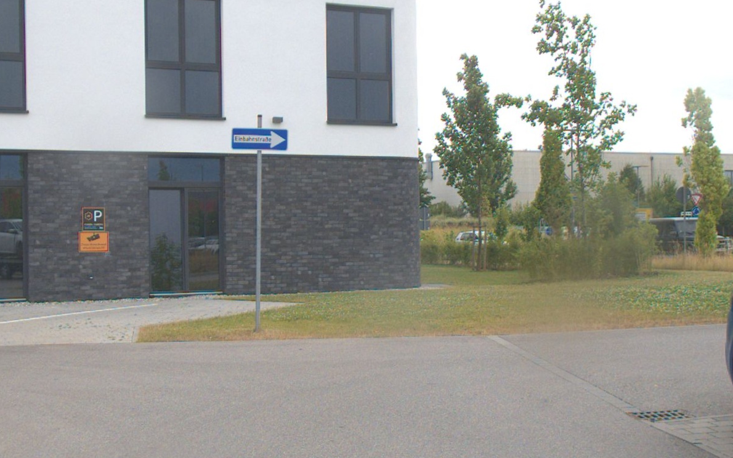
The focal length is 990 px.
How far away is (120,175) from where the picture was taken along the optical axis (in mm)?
20023

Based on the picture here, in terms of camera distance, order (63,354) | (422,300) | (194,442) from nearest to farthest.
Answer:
(194,442) < (63,354) < (422,300)

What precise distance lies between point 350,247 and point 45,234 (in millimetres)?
6715

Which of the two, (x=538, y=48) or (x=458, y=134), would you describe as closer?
(x=538, y=48)

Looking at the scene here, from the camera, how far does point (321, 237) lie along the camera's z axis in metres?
22.0

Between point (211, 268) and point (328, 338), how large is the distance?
8639 millimetres

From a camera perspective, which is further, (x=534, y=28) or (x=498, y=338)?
(x=534, y=28)

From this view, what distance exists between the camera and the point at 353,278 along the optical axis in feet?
73.3

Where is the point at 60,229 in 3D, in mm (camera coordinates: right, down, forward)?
(-6104, 10, 19500)

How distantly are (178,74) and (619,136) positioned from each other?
475 inches

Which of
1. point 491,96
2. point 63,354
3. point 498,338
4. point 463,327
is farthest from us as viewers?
point 491,96

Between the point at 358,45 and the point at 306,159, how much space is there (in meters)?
2.88

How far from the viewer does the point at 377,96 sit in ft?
75.8

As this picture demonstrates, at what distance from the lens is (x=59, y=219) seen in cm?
1946

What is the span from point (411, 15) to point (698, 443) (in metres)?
16.8

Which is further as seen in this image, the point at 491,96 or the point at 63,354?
the point at 491,96

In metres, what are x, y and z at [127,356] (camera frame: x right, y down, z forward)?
(-2.81, 1.43, 11.53)

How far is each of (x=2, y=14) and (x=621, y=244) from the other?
15274 mm

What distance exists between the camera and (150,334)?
13.5m

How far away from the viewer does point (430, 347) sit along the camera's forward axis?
12.5 meters

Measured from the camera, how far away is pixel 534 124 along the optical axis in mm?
27500

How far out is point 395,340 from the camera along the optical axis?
13.2 m

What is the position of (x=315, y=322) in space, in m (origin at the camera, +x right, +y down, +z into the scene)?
(-0.80, 1.40, 15.63)
